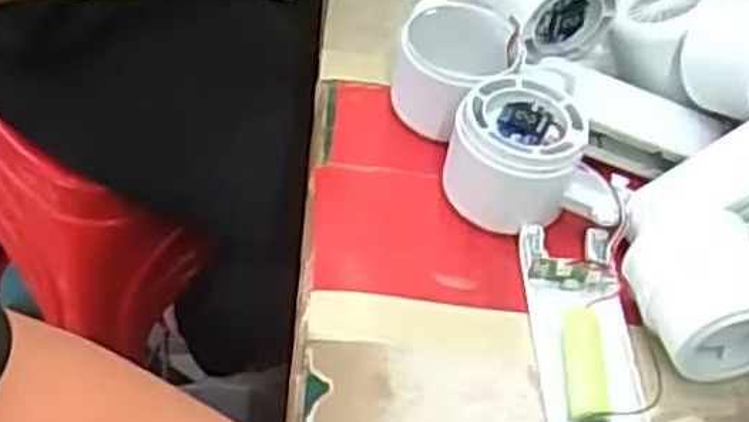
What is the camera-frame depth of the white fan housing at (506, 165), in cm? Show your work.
Edge pixels: (540, 82), (480, 228)
Real size across the line of sight ≈ 7.3 cm
Size in the image = sqrt((540 - 480)^2 + (228 - 82)^2) = 158 px
Focal length ≈ 970 px
Depth = focal length * real size / size in the image = 970 * 7.3 / 158 = 44.8 cm
